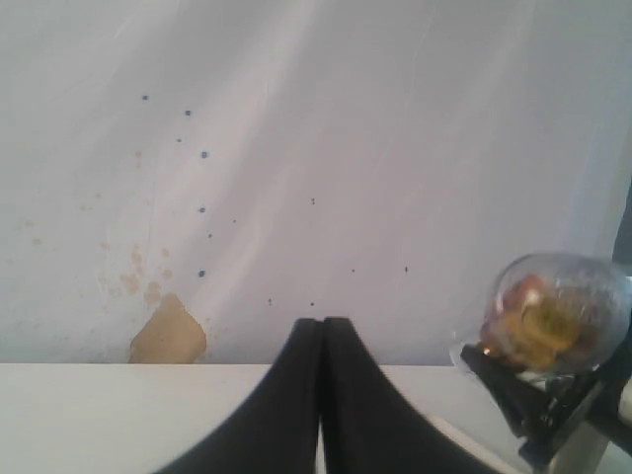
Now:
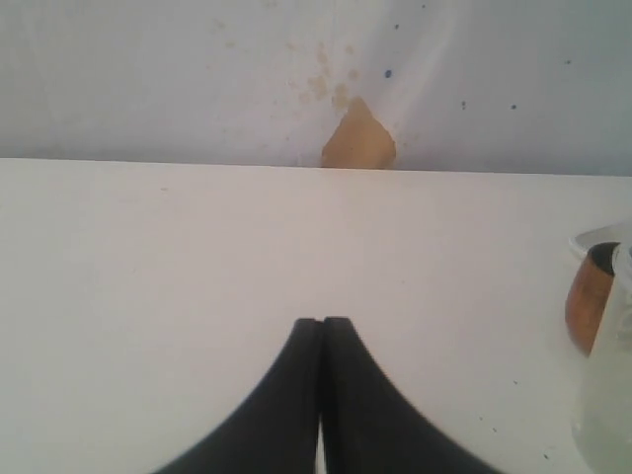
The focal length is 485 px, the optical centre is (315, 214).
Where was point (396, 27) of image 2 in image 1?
[209, 236]
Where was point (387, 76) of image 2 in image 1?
[201, 275]
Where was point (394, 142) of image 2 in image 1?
[205, 334]
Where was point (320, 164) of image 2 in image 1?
[127, 356]
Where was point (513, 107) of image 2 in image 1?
[312, 304]
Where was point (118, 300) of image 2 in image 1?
out of view
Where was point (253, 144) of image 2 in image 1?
[52, 337]
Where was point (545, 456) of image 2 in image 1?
out of view
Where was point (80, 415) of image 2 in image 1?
out of view
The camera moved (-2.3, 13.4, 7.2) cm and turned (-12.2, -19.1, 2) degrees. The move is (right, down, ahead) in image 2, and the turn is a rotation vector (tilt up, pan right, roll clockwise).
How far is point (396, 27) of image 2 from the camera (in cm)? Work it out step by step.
In image 1: (209, 236)
Lens distortion: small
Without the rotation = (209, 236) rotated by (12.2, 19.1, -2) degrees = (372, 132)
Parallax in y = 132 - 27 = 105 px
Pixels from centre = 132 - 214 = -82 px
Depth = (focal length * move down - pixels from centre * move ahead) / parallax = (485 * 13.4 - (-82) * 7.2) / 105 = (6499 - (-590.4)) / 105 = 7089.4 / 105 = 67.5 cm
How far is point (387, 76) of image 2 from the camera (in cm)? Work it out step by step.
In image 1: (201, 275)
Lens distortion: small
Without the rotation = (201, 275) rotated by (12.2, 19.1, -2) degrees = (366, 171)
Parallax in y = 171 - 76 = 95 px
Pixels from centre = 171 - 214 = -43 px
Depth = (focal length * move down - pixels from centre * move ahead) / parallax = (485 * 13.4 - (-43) * 7.2) / 95 = (6499 - (-309.6)) / 95 = 6808.6 / 95 = 71.7 cm
